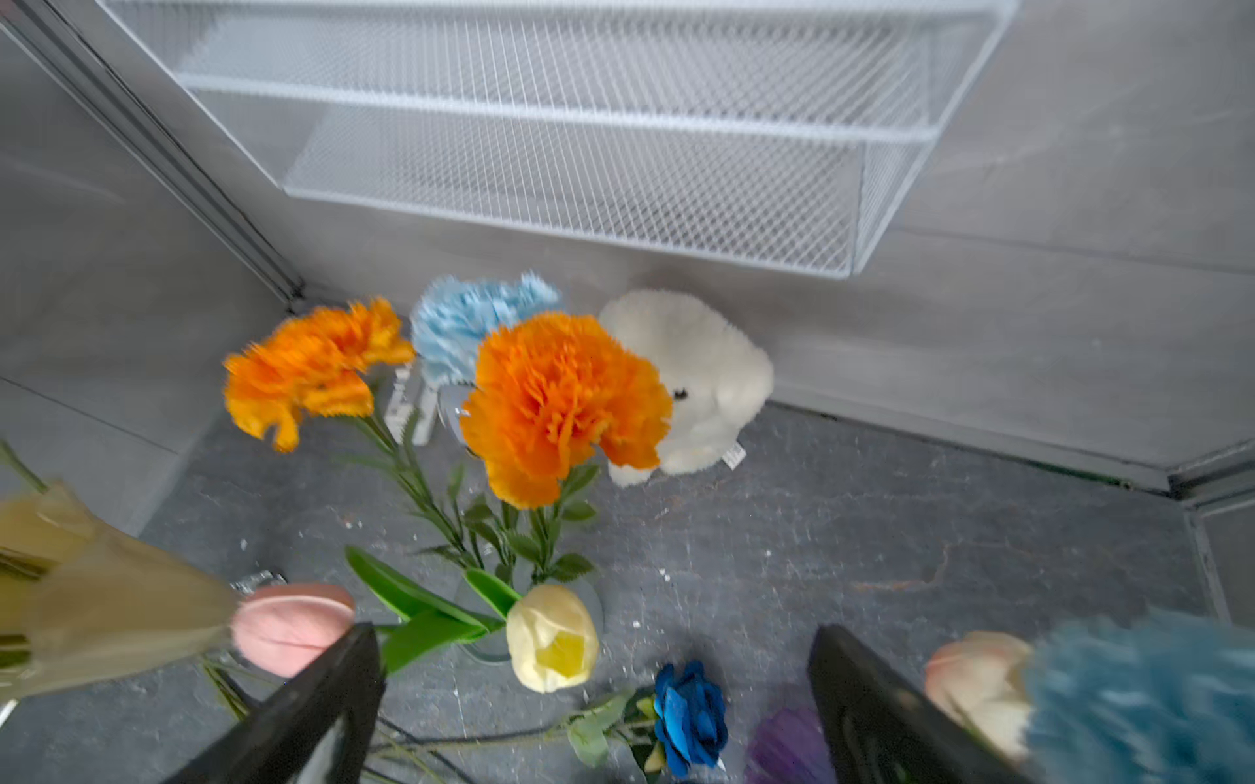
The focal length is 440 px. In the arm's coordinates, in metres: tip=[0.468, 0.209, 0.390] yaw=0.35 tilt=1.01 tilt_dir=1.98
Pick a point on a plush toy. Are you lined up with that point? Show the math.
Plush toy: at (712, 368)
Spot straight below the gripper: (638, 667)
Error right in the picture ~ 0.064 m
Error up in the picture ~ 0.179 m
Picture right, in the arm's axes = (cos(yaw), sin(yaw)) = (cos(0.35), sin(0.35)) = (0.939, 0.343)
Picture up, in the arm's axes = (-sin(yaw), cos(yaw)) = (-0.343, 0.939)
Move = error right * picture right + error up * picture up = 0.064 * (0.939, 0.343) + 0.179 * (-0.343, 0.939) = (-0.001, 0.190) m
Target = tip + move = (0.468, 0.209) + (-0.001, 0.190) = (0.467, 0.399) m
Length of the move = sqrt((-0.001)**2 + 0.190**2) = 0.190 m
Lined up (within 0.02 m)? 0.190 >= 0.02, so no
